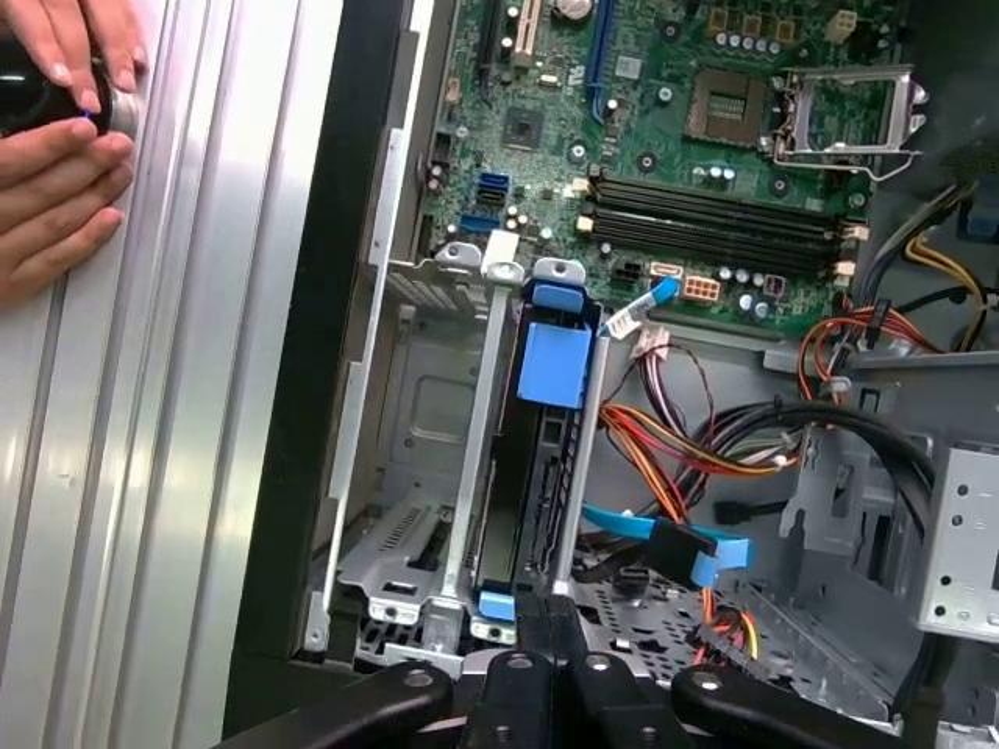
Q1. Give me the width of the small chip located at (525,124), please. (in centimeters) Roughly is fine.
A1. 2 cm

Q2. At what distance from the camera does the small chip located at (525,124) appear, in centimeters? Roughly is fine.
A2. 34 cm

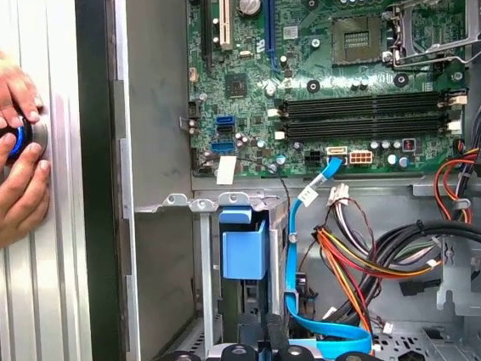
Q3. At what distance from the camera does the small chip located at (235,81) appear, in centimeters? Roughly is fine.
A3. 32 cm

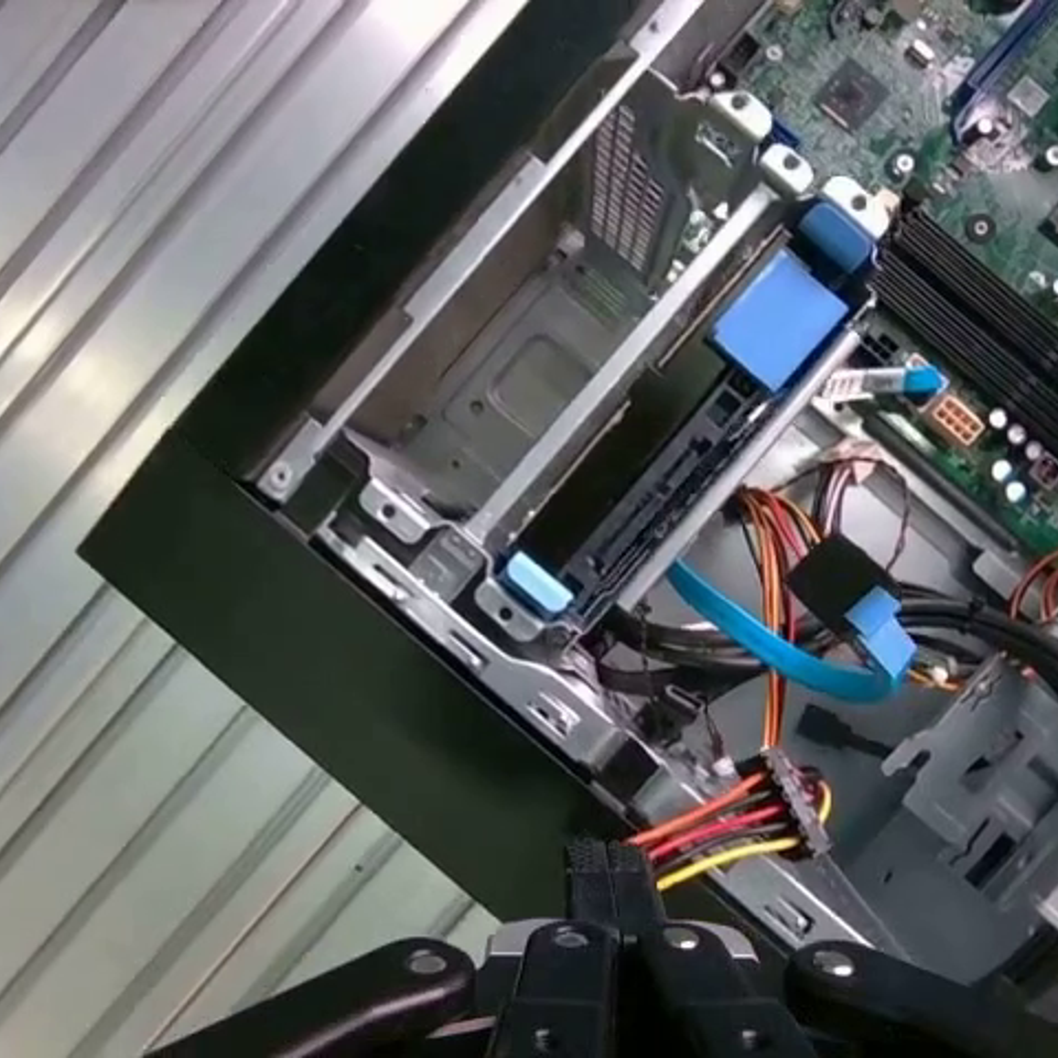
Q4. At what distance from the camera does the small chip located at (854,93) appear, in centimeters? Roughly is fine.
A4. 34 cm

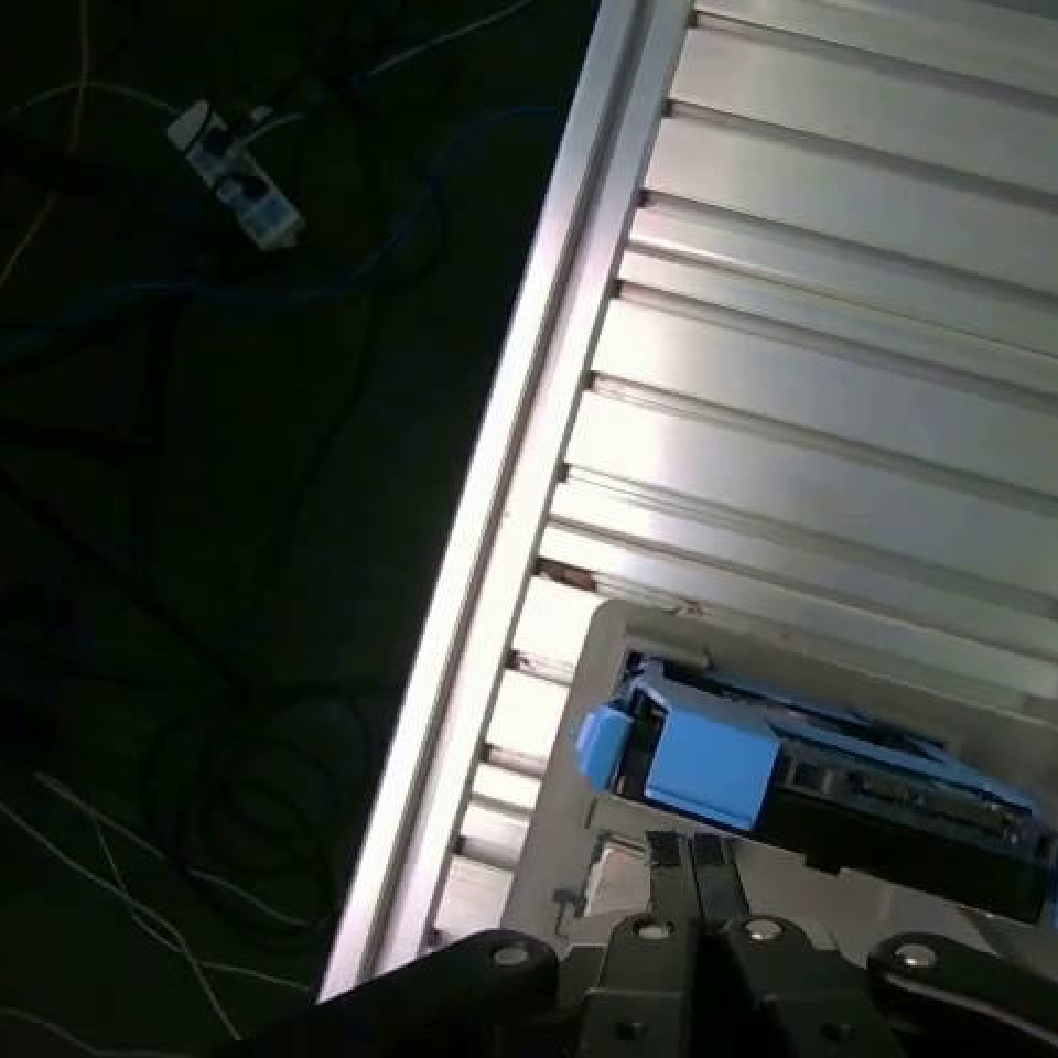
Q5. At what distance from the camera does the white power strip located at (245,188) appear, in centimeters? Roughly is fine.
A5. 120 cm

